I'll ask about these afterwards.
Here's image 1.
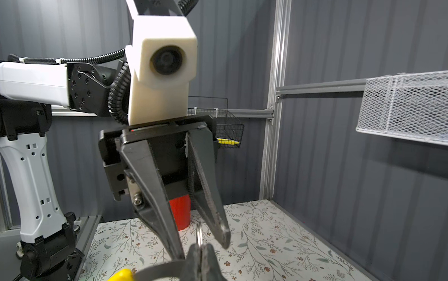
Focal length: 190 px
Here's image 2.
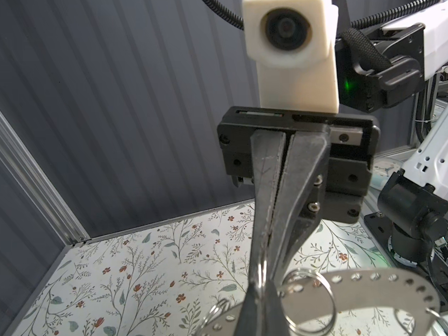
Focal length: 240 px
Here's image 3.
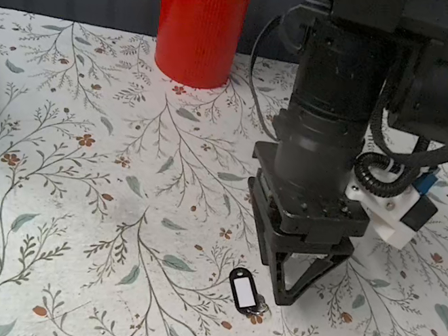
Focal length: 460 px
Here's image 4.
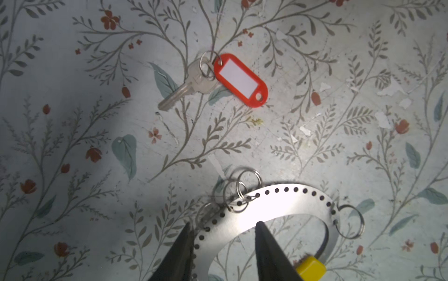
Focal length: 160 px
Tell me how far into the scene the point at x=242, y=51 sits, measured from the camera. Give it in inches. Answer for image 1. The depth at the point at x=242, y=51 is 31.9 in.
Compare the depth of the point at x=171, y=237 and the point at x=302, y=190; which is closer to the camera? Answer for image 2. Between the point at x=171, y=237 and the point at x=302, y=190, the lens is nearest to the point at x=302, y=190.
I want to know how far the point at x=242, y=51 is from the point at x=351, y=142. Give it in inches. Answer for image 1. Taking depth into account, the point at x=242, y=51 and the point at x=351, y=142 are 19.7 in apart.
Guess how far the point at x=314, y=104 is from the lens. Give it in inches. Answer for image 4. The point at x=314, y=104 lies at roughly 5.1 in from the camera.
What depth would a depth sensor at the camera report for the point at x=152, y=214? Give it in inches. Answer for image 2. The point at x=152, y=214 sits 28.8 in from the camera.
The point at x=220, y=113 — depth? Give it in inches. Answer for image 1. The point at x=220, y=113 appears at a camera distance of 31.0 in.
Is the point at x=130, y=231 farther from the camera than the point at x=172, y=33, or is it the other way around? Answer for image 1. Of the two, the point at x=130, y=231 and the point at x=172, y=33, the farther is the point at x=130, y=231.
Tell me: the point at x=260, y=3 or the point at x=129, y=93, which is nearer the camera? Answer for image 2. In the comparison between the point at x=260, y=3 and the point at x=129, y=93, the closer to the camera is the point at x=260, y=3.
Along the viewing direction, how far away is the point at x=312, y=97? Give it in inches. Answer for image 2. Looking through the camera, the point at x=312, y=97 is about 5.5 in away.
